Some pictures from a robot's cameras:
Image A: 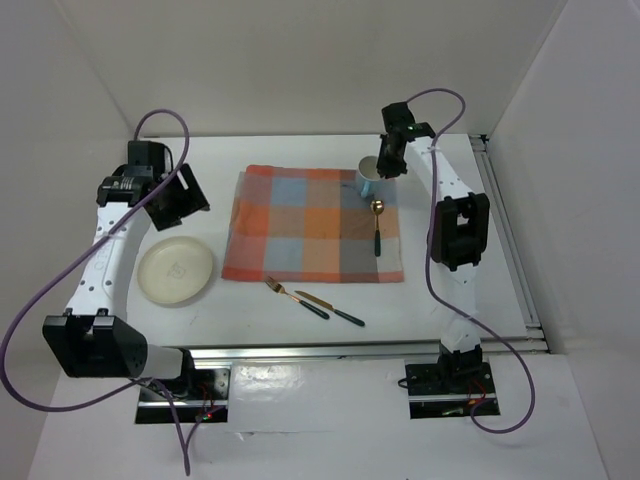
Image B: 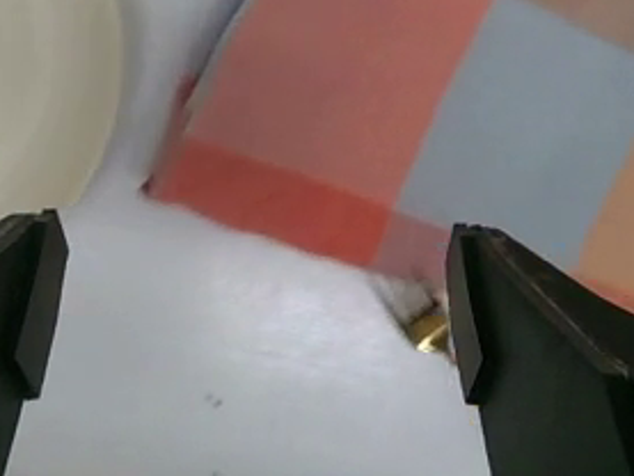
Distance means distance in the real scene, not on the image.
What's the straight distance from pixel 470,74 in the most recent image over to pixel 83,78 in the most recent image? ~160 mm.
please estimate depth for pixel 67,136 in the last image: ~342 mm.
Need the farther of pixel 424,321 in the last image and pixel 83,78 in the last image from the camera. Pixel 424,321 in the last image.
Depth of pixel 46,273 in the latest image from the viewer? ~154 mm.
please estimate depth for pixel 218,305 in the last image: ~393 mm.
